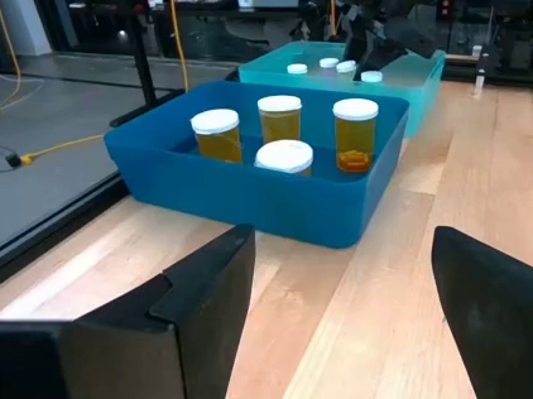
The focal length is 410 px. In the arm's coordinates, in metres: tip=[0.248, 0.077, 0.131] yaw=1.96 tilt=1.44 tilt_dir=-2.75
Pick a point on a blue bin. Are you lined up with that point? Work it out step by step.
Blue bin: at (315, 208)
Where the gripper would land if lowered straight down: below the picture
Error right in the picture: about -0.007 m
Error up in the picture: about 0.175 m
Picture right, in the arm's axes = (cos(yaw), sin(yaw)) = (cos(1.96), sin(1.96)) = (-0.379, 0.925)
Picture up, in the arm's axes = (-sin(yaw), cos(yaw)) = (-0.925, -0.379)
Move = error right * picture right + error up * picture up = -0.007 * (-0.379, 0.925) + 0.175 * (-0.925, -0.379) = (-0.159, -0.073) m
New position = tip + move = (0.248, 0.077) + (-0.159, -0.073) = (0.089, 0.004) m
Length of the move = sqrt((-0.159)^2 + (-0.073)^2) = 0.175 m
Lined up (within 0.02 m)? 0.175 >= 0.02, so no
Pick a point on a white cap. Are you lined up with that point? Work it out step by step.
White cap: at (284, 154)
Where the gripper would land if lowered straight down: below the picture
Error right in the picture: about -0.030 m
Error up in the picture: about 0.208 m
Picture right, in the arm's axes = (cos(yaw), sin(yaw)) = (cos(1.96), sin(1.96)) = (-0.379, 0.925)
Picture up, in the arm's axes = (-sin(yaw), cos(yaw)) = (-0.925, -0.379)
Move = error right * picture right + error up * picture up = -0.030 * (-0.379, 0.925) + 0.208 * (-0.925, -0.379) = (-0.181, -0.107) m
New position = tip + move = (0.248, 0.077) + (-0.181, -0.107) = (0.067, -0.030) m
Length of the move = sqrt((-0.181)^2 + (-0.107)^2) = 0.210 m
Lined up (within 0.02 m)? 0.210 >= 0.02, so no
